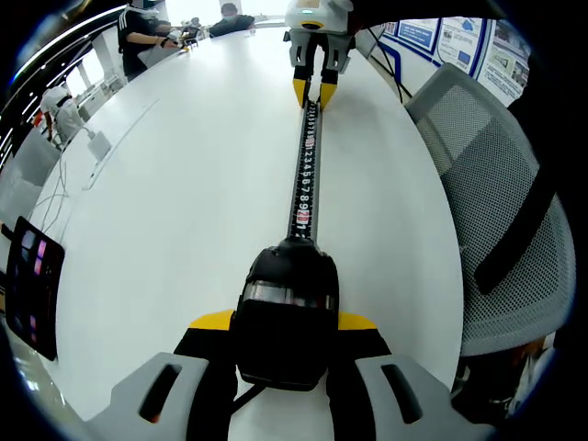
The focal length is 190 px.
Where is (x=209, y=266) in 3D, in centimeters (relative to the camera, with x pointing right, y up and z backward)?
(-7.2, -3.9, -16.3)

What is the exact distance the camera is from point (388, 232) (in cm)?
18.3

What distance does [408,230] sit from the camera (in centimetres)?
18.5

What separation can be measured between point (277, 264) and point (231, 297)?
0.098 meters

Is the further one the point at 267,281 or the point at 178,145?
the point at 178,145

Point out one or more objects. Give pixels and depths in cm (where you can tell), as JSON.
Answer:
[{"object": "grey mesh chair", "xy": [487, 211]}, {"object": "blade", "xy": [305, 169], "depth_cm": 20.9}, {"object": "black tape measure case", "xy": [287, 308], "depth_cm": 7.0}]

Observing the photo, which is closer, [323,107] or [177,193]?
[177,193]

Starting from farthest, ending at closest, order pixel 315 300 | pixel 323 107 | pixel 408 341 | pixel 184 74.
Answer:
1. pixel 184 74
2. pixel 323 107
3. pixel 408 341
4. pixel 315 300

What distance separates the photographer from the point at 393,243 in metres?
0.179

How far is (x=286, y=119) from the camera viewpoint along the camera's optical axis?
10.15 inches

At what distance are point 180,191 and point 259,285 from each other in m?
0.182

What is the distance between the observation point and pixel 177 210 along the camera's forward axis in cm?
18.9

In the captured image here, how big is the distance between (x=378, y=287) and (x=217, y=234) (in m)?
0.161

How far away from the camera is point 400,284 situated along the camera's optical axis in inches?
6.34

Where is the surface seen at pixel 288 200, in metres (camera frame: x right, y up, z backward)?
(0.000, 0.023, -0.196)

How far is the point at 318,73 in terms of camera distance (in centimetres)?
35.4

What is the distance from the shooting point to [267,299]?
0.232 ft

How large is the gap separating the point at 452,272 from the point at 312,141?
239mm
